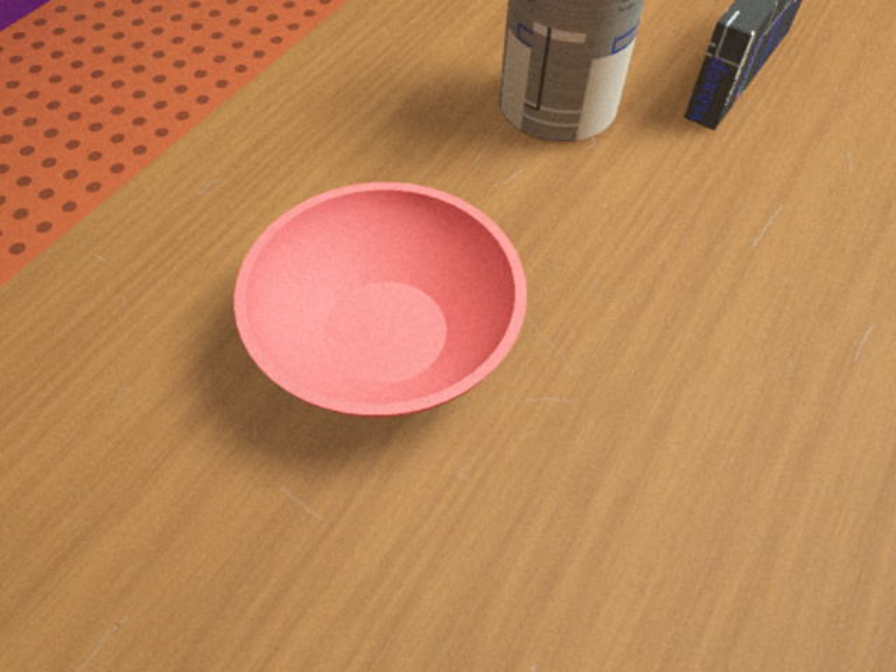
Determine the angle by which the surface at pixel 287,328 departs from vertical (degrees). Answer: around 46°
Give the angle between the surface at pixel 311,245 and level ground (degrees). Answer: around 50°
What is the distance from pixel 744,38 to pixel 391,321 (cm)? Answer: around 22.4 centimeters
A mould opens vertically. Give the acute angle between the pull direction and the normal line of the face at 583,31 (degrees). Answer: around 90°
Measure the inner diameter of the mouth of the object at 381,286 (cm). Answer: around 10.9 centimeters
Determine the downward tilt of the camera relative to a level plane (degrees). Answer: around 56°
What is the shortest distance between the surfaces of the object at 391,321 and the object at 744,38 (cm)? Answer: around 16.1 centimeters
